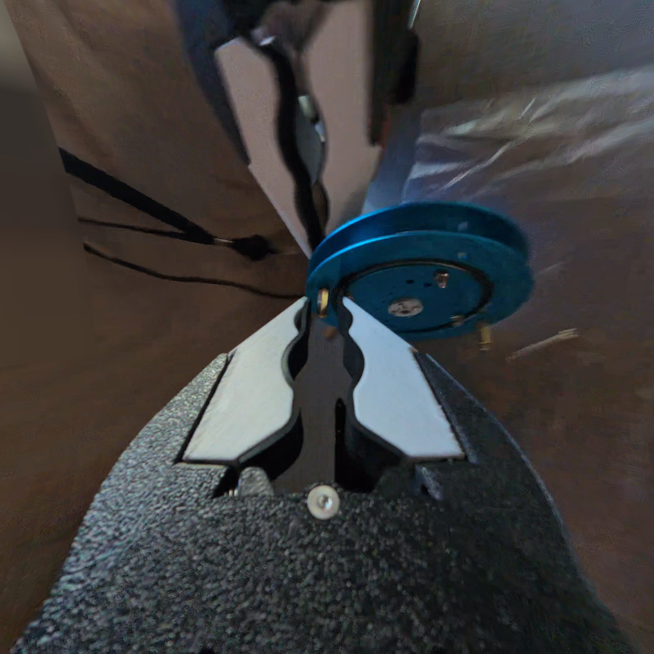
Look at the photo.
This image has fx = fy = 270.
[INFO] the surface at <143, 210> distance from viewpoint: 0.247 meters
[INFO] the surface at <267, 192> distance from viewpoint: 0.135 meters
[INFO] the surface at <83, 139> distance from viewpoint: 0.225 meters
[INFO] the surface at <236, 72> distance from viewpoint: 0.110 meters
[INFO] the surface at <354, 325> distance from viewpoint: 0.109 meters
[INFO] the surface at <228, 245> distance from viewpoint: 0.301 meters
